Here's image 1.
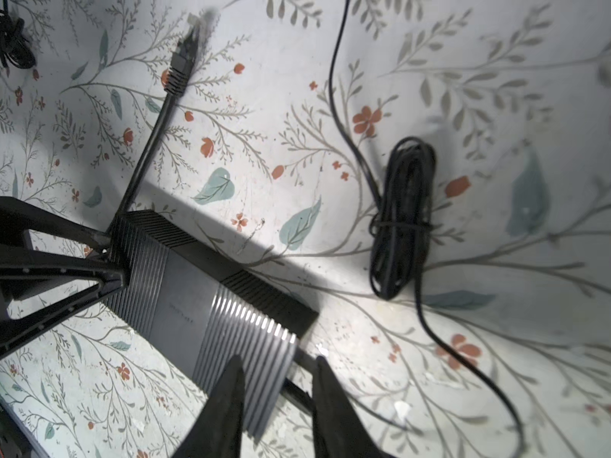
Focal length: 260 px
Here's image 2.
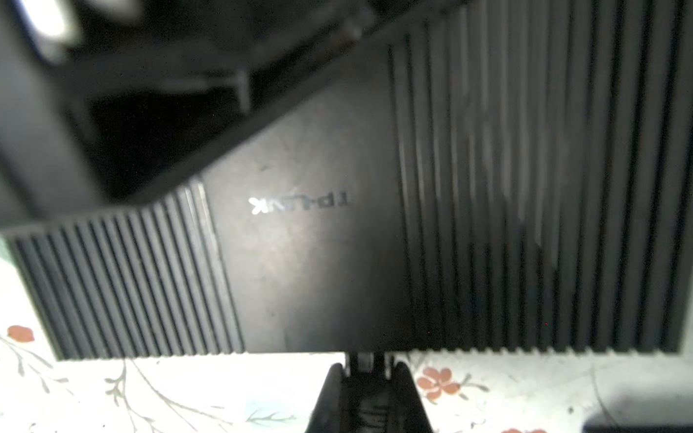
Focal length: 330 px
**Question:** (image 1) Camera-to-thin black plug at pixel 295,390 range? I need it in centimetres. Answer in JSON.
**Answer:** {"value_cm": 15.2}

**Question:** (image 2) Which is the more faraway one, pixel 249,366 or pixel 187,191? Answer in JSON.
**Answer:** {"value": "pixel 249,366"}

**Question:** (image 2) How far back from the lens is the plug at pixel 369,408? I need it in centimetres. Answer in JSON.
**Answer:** {"value_cm": 7.8}

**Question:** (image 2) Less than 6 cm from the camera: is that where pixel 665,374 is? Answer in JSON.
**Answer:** {"value": false}

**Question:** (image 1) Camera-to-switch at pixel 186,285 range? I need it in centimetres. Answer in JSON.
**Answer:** {"value_cm": 14.0}

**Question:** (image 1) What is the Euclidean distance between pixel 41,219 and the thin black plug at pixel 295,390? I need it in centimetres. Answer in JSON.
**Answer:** {"value_cm": 19.0}

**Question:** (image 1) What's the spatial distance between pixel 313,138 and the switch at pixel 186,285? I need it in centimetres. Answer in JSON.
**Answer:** {"value_cm": 10.3}

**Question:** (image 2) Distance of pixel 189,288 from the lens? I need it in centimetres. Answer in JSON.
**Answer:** {"value_cm": 7.9}

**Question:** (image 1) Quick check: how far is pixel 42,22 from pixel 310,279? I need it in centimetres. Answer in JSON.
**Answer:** {"value_cm": 31.9}

